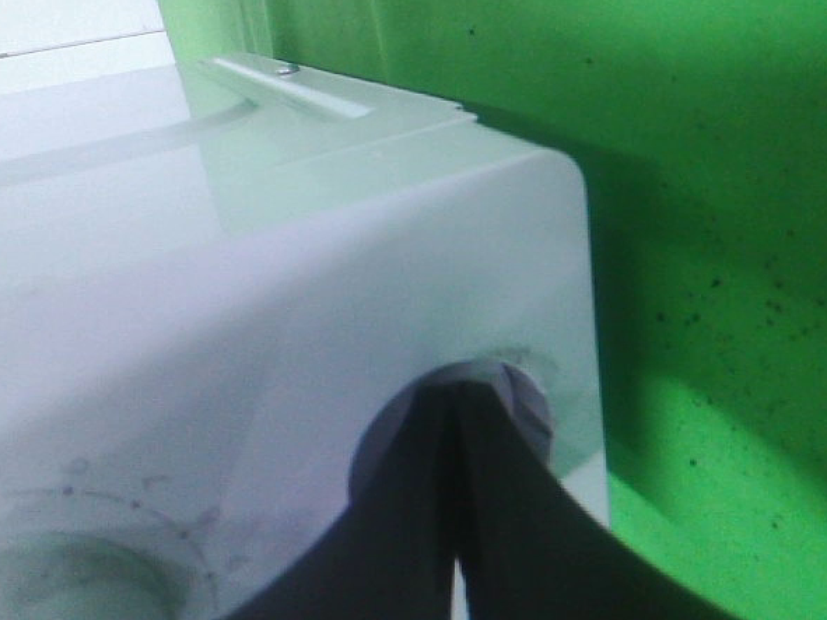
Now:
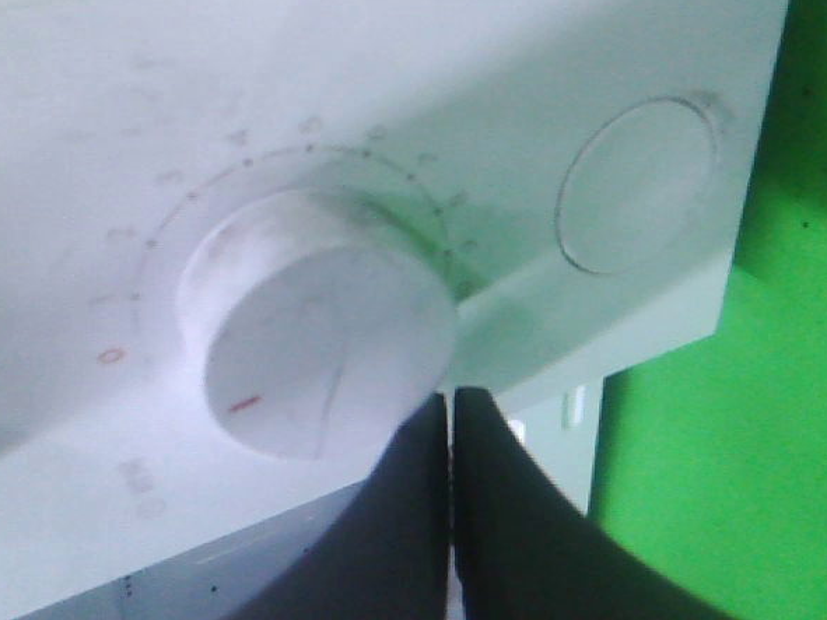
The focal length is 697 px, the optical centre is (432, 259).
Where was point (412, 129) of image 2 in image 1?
[104, 465]
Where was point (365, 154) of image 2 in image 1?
[47, 501]
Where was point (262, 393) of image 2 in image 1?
out of view
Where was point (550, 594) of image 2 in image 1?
on the gripper
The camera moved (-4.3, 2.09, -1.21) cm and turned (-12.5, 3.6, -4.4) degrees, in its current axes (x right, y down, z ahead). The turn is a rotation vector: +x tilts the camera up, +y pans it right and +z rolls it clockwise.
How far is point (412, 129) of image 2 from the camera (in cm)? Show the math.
Same point in image 1: (104, 465)
Lens distortion: small
With the camera's turn undone = (104, 465) rotated by (12.5, -3.6, 4.4) degrees = (53, 284)
Parallax in x = 53 - 412 = -359 px
Pixels from centre = 53 - 432 = -379 px
Depth = (focal length × move right - pixels from centre × move ahead) / parallax = (697 × (-4.3) - (-379) × (-1.21)) / (-359) = (-2997.1 - 458.59) / (-359) = -3455.69 / (-359) = 9.6 cm
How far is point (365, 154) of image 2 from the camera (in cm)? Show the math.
Same point in image 1: (47, 501)
Lens distortion: small
With the camera's turn undone = (47, 501) rotated by (12.5, -3.6, 4.4) degrees = (-5, 315)
Parallax in x = -5 - 365 = -370 px
Pixels from centre = -5 - 432 = -437 px
Depth = (focal length × move right - pixels from centre × move ahead) / parallax = (697 × (-4.3) - (-437) × (-1.21)) / (-370) = (-2997.1 - 528.77) / (-370) = -3525.87 / (-370) = 9.5 cm
